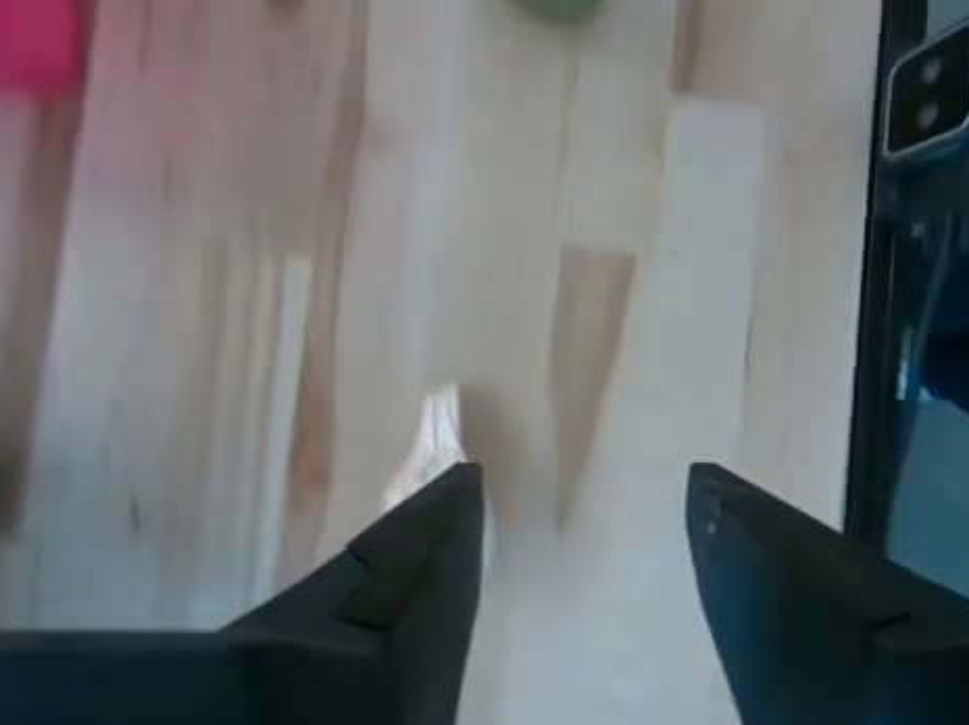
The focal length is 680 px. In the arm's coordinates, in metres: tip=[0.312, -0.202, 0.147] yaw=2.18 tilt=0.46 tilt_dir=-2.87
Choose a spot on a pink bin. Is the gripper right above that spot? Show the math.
Pink bin: pixel (1, 44)
Where the gripper would land: (495, 462)
Gap right in the image ≈ -0.179 m
Gap up in the image ≈ 0.149 m
Image right, in the arm's axes = (cos(yaw), sin(yaw)) = (cos(2.18), sin(2.18)) = (-0.572, 0.820)
Image up, in the arm's axes = (-sin(yaw), cos(yaw)) = (-0.820, -0.572)
Move = gap right * image right + gap up * image up = -0.179 * (-0.572, 0.820) + 0.149 * (-0.820, -0.572) = (-0.020, -0.232) m
Goal = tip + move = (0.312, -0.202) + (-0.020, -0.232) = (0.292, -0.434) m
Distance to move = sqrt((-0.020)^2 + (-0.232)^2) = 0.233 m
Lined up (within 0.02 m)? 0.233 >= 0.02, so no
